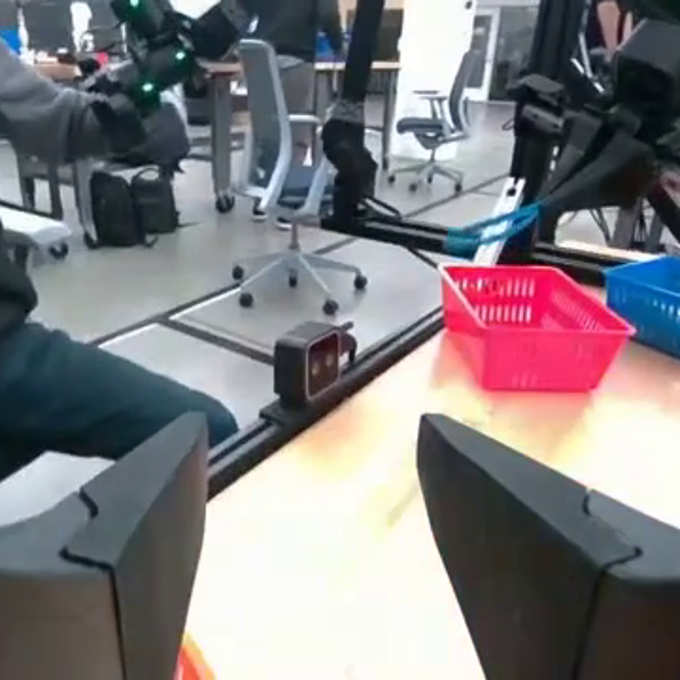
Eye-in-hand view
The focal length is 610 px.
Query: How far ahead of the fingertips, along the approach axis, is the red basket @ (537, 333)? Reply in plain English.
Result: The forward distance from the fingertips along the tool axis to the red basket @ (537, 333) is 0.324 meters.
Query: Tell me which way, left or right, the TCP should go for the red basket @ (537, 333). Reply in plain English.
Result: To center on the red basket @ (537, 333), the arm must translate right.
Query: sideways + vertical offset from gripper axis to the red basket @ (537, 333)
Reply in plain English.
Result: To line the gripper up with the red basket @ (537, 333) in its own frame, it should move 0.190 meters right and 0.099 meters down.
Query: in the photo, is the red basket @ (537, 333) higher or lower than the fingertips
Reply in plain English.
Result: In the photo, the red basket @ (537, 333) appears higher than the fingertips.
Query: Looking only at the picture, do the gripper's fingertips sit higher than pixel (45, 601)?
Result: Yes.
